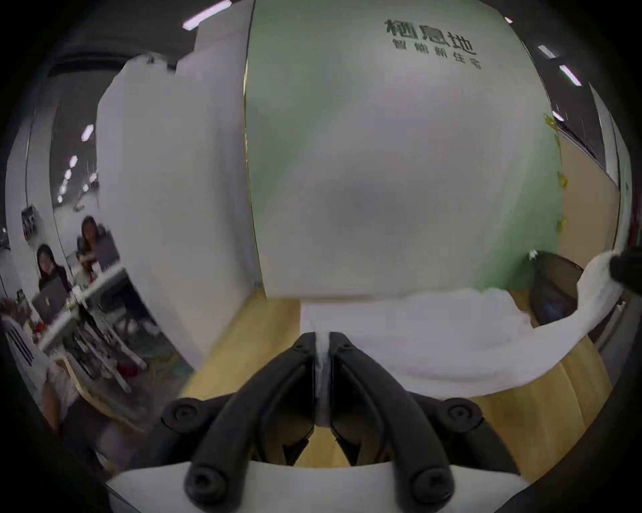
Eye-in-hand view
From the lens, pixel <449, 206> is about 16.0 inches away.
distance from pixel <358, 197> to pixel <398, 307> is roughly 12.1 inches
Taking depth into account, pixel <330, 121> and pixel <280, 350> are 21.2 inches apart.
